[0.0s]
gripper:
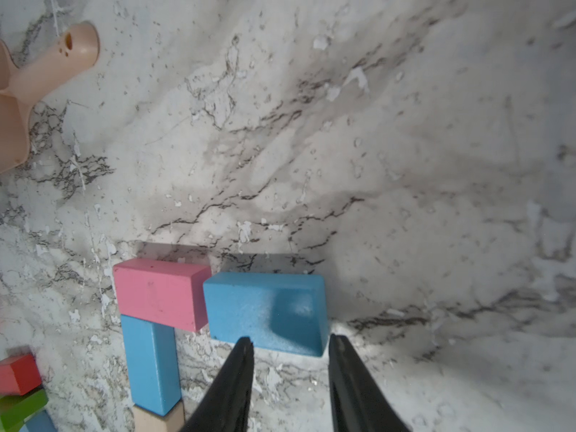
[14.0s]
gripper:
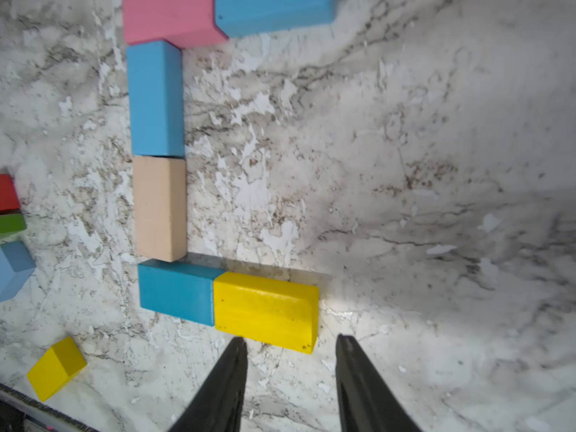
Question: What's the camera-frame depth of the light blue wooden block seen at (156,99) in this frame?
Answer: Its depth is about 13.7 centimeters.

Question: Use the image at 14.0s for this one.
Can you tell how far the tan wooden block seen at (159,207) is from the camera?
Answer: That's 14.7 centimeters.

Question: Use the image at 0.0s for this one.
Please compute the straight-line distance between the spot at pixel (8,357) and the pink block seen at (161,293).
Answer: 28.4 centimeters

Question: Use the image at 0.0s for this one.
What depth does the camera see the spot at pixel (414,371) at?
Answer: About 10.0 centimeters.

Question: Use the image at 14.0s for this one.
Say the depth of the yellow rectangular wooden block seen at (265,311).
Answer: Roughly 13.2 centimeters.

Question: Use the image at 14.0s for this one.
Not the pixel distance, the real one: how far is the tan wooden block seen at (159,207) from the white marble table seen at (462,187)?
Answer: About 16.1 centimeters, straight-line.

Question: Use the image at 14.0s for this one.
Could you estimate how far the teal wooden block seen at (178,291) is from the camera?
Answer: That's 15.1 centimeters.

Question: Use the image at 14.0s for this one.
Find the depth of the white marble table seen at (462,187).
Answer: Looks like 10.9 centimeters.

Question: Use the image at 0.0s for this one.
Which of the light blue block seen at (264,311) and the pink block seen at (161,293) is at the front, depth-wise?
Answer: The light blue block is the nearer one.

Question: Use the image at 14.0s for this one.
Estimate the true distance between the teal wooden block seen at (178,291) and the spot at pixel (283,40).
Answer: Straight line: 14.7 centimeters.

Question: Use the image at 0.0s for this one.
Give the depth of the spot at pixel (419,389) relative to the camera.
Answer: About 10.0 centimeters.

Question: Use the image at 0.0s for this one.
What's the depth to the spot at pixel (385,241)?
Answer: Depth: 9.7 centimeters.

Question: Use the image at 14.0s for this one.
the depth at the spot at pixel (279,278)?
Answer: The spot at pixel (279,278) sits about 14.4 centimeters away.

